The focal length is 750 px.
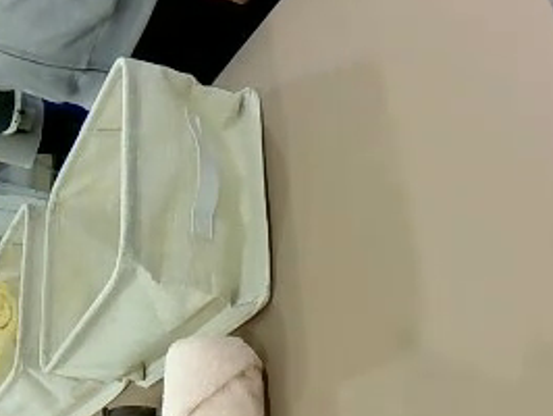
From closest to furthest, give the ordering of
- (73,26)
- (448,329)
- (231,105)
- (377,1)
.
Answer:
(448,329) < (377,1) < (231,105) < (73,26)

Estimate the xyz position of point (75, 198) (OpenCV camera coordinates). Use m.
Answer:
(-0.213, -0.012, 0.787)

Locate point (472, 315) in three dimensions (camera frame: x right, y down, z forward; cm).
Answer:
(11.2, 5.8, 41.5)

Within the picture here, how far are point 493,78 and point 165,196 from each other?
27.0 cm

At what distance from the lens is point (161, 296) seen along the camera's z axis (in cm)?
57.1

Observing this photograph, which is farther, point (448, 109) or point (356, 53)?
point (356, 53)

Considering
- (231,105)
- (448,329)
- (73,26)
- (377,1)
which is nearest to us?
(448,329)

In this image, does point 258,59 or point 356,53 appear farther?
point 258,59

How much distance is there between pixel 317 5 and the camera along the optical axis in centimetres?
63.4

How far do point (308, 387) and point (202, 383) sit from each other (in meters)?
0.078

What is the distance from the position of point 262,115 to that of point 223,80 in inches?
4.67

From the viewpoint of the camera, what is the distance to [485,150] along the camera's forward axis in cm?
43.3

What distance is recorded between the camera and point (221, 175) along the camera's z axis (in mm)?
628

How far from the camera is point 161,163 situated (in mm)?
593

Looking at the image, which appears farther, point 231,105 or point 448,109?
point 231,105

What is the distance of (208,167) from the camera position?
622 mm

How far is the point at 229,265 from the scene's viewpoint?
600mm

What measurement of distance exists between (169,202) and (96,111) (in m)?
0.169

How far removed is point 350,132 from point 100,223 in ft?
1.082

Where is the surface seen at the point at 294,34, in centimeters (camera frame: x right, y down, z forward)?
(1.8, -15.4, 65.8)

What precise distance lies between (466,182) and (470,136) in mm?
28

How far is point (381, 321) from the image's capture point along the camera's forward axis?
1.587ft

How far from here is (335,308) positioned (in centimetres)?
52.9
